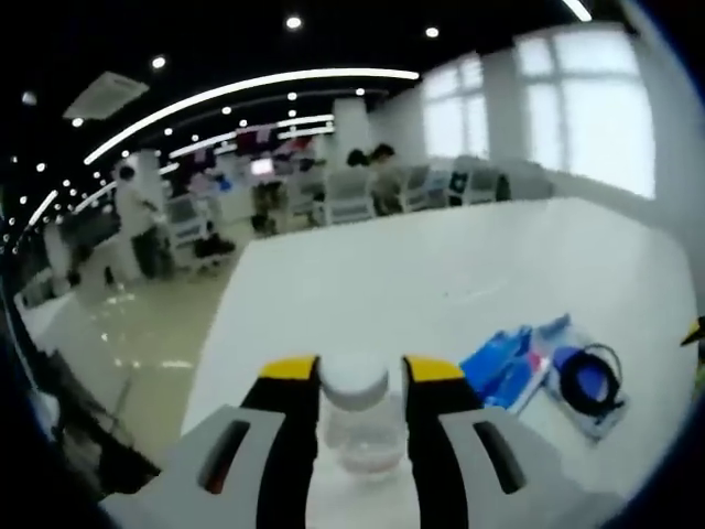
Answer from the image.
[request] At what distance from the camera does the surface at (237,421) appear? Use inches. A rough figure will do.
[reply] About 2 in.
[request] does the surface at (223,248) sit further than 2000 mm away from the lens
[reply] Yep.
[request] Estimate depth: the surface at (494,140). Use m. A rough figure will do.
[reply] About 2.51 m.
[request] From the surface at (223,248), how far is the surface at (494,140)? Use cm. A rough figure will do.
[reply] About 388 cm.
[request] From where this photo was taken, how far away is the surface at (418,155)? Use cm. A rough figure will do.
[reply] About 447 cm.
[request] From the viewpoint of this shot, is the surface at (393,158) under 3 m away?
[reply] Yep.
